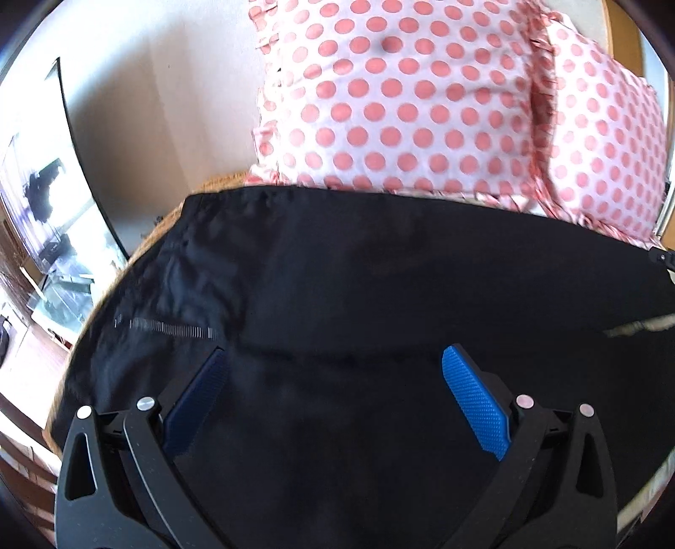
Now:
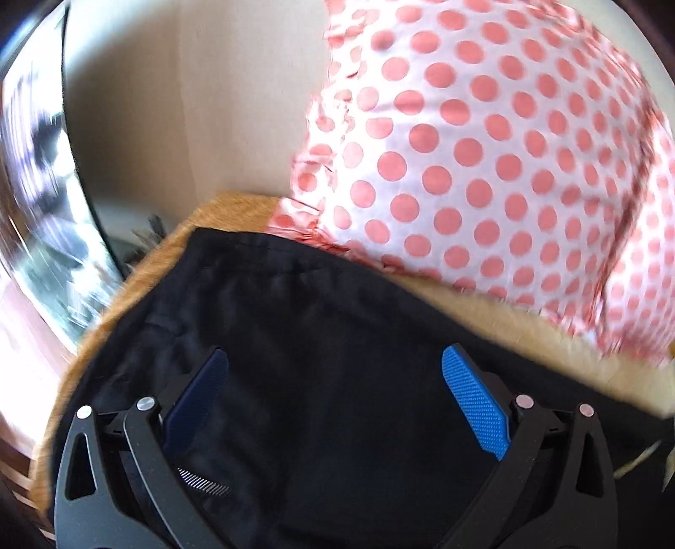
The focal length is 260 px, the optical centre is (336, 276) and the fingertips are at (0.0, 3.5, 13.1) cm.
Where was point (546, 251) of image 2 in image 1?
[453, 142]
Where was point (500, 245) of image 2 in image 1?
[413, 147]
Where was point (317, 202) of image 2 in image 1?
[275, 161]
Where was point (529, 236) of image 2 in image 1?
[432, 134]
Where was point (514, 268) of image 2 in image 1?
[427, 162]
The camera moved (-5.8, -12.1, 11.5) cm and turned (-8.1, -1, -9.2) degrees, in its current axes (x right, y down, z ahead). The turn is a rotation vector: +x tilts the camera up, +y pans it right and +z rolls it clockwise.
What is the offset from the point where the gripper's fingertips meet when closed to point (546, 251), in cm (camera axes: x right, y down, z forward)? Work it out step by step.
In image 1: (453, 142)
Lens distortion: too large to triangulate
Estimated depth ~ 22.1 cm
Right of the camera ~ 23.6 cm
Down from the camera ~ -2.8 cm
From the fingertips = (right, down, depth) - fingertips = (23.6, -2.8, 22.1) - (0.0, 3.5, 13.1) = (23.6, -6.3, 9.0) cm
Between the fingers? no
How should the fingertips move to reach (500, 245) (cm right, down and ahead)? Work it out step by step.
In image 1: (413, 147)
Lens distortion: too large to triangulate
Estimated depth ~ 23.4 cm
Right of the camera ~ 17.3 cm
Down from the camera ~ -3.2 cm
From the fingertips = (right, down, depth) - fingertips = (17.3, -3.2, 23.4) - (0.0, 3.5, 13.1) = (17.3, -6.7, 10.3) cm
Between the fingers? no
